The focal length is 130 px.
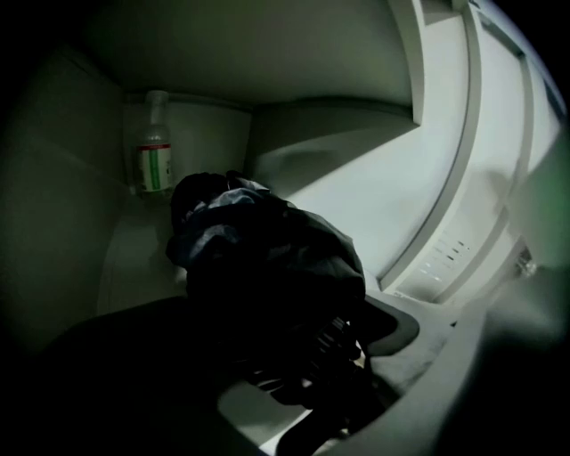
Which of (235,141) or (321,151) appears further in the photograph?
(235,141)

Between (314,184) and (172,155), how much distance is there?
28.4cm

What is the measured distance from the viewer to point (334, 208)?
0.196 meters

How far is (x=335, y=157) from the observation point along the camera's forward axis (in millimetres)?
172

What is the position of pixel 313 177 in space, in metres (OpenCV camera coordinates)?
(0.047, -0.082, 0.207)

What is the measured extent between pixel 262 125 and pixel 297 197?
0.633ft

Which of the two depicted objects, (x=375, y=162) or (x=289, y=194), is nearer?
(x=375, y=162)

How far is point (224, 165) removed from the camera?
302mm

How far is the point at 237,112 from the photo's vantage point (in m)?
0.246

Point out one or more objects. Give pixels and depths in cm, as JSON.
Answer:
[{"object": "locker", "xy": [355, 191], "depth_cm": 16.7}]

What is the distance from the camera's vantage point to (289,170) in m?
0.241

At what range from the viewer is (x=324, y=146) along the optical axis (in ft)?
0.590

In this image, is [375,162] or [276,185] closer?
[375,162]

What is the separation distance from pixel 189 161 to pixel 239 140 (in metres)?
0.131

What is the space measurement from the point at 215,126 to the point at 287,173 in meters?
0.197

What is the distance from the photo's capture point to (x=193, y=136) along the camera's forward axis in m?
0.215

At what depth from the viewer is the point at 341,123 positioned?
0.151 meters

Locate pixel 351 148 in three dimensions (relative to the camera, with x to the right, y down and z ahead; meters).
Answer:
(0.088, -0.106, 0.153)
